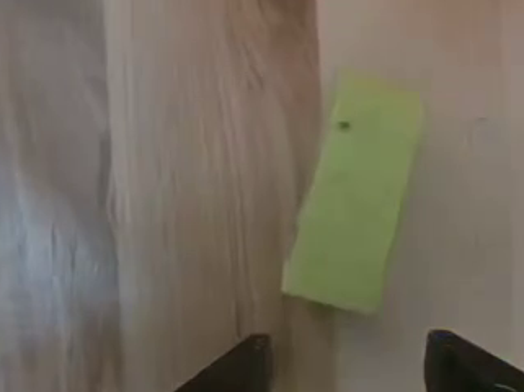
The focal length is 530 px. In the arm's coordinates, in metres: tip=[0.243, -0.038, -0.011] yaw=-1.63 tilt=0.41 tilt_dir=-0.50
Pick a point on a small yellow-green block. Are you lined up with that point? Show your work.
Small yellow-green block: at (337, 265)
Where the gripper would land: (345, 347)
Offset right in the image ≈ -0.003 m
Offset up in the image ≈ 0.019 m
Image right, in the arm's axes = (cos(yaw), sin(yaw)) = (cos(-1.63), sin(-1.63)) = (-0.059, -0.998)
Image up, in the arm's axes = (-sin(yaw), cos(yaw)) = (0.998, -0.059)
Move = offset right · image right + offset up · image up = -0.003 · (-0.059, -0.998) + 0.019 · (0.998, -0.059) = (0.019, 0.002) m
New position = tip + move = (0.243, -0.038) + (0.019, 0.002) = (0.262, -0.036) m
Length of the move = √(0.019² + 0.002²) = 0.019 m
Lined up (within 0.02 m)? 0.019 < 0.02, so yes
